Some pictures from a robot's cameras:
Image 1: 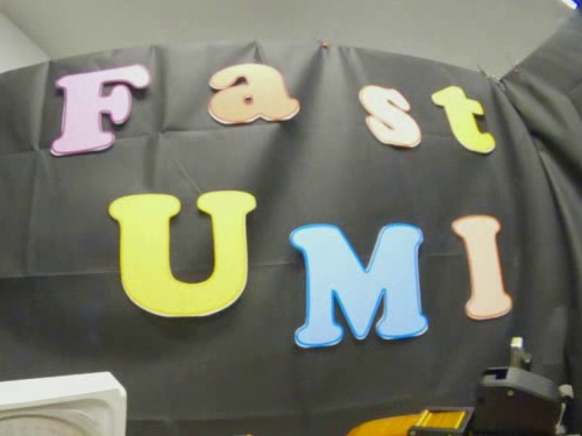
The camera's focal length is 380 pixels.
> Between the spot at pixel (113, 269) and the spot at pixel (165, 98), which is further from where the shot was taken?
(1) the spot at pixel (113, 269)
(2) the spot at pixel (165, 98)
(2) the spot at pixel (165, 98)
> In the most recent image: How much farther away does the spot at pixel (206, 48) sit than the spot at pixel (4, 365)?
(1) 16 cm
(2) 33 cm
(2) 33 cm
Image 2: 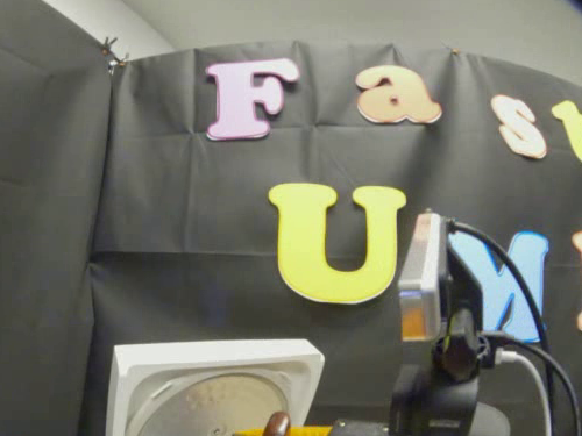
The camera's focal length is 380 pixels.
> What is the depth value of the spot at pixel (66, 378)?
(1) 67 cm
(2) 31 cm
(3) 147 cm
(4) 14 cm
(1) 67 cm
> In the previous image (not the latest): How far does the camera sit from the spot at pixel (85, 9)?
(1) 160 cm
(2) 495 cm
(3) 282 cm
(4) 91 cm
(1) 160 cm
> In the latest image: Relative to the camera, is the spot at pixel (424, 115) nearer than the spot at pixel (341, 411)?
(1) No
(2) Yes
(1) No
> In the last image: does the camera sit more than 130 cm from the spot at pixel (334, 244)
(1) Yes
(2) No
(2) No
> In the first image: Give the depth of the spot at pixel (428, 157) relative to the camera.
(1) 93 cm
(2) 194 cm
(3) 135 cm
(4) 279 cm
(1) 93 cm
